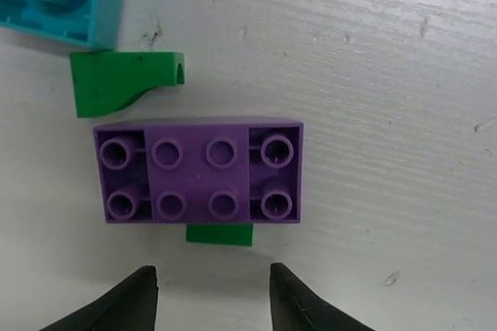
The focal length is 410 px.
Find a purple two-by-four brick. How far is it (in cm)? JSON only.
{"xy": [208, 170], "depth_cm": 12.2}
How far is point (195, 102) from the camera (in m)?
0.135
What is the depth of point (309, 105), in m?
0.132
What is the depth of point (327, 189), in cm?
14.2
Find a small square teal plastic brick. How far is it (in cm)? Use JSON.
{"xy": [72, 7], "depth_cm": 11.1}
